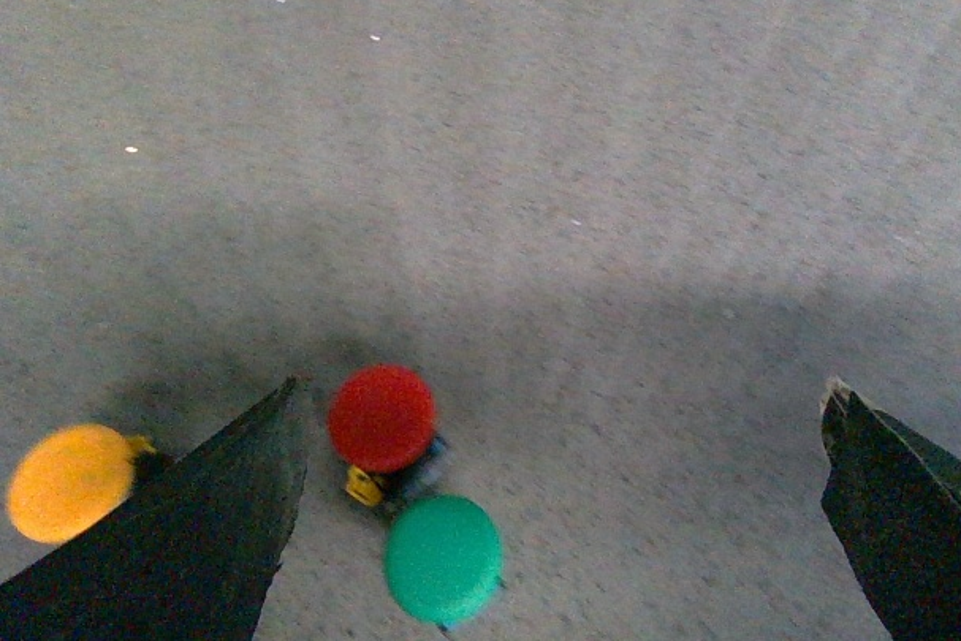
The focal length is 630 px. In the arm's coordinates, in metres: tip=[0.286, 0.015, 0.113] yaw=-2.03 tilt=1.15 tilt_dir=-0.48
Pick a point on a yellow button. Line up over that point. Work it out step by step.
Yellow button: pixel (72, 481)
Where the gripper would land: (503, 586)
Offset right in the picture ≈ -0.141 m
Offset up in the picture ≈ 0.019 m
Picture right, in the arm's axes = (cos(yaw), sin(yaw)) = (cos(-2.03), sin(-2.03)) = (-0.443, -0.896)
Picture up, in the arm's axes = (-sin(yaw), cos(yaw)) = (0.896, -0.443)
Move = offset right × picture right + offset up × picture up = -0.141 × (-0.443, -0.896) + 0.019 × (0.896, -0.443) = (0.079, 0.118) m
Target = tip + move = (0.286, 0.015) + (0.079, 0.118) = (0.365, 0.133) m
Length of the move = √(0.079² + 0.118²) = 0.142 m
Already lined up (within 0.02 m)? 0.142 ≥ 0.02, so no
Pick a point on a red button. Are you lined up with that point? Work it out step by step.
Red button: pixel (383, 418)
Where the gripper would land: (503, 586)
Offset right in the picture ≈ -0.043 m
Offset up in the picture ≈ 0.039 m
Picture right, in the arm's axes = (cos(yaw), sin(yaw)) = (cos(-2.03), sin(-2.03)) = (-0.443, -0.896)
Picture up, in the arm's axes = (-sin(yaw), cos(yaw)) = (0.896, -0.443)
Move = offset right × picture right + offset up × picture up = -0.043 × (-0.443, -0.896) + 0.039 × (0.896, -0.443) = (0.054, 0.021) m
Target = tip + move = (0.286, 0.015) + (0.054, 0.021) = (0.340, 0.036) m
Length of the move = √(0.054² + 0.021²) = 0.058 m
Lined up (within 0.02 m)? 0.058 ≥ 0.02, so no
